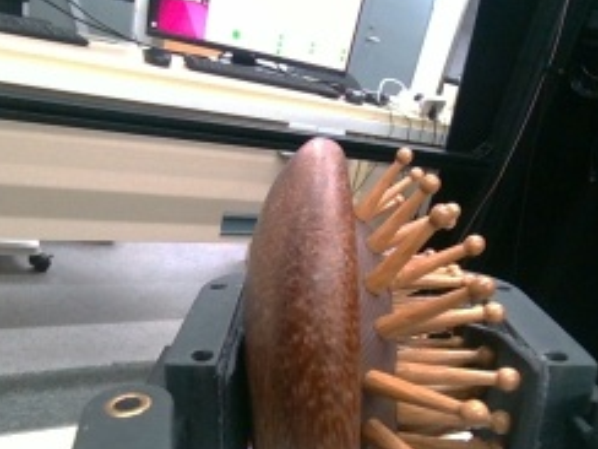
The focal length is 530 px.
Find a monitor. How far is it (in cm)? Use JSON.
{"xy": [285, 25], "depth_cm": 154.2}
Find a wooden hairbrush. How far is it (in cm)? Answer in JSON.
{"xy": [329, 364], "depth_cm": 7.2}
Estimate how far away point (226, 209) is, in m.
1.42
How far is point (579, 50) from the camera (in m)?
1.19
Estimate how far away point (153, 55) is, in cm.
128.9
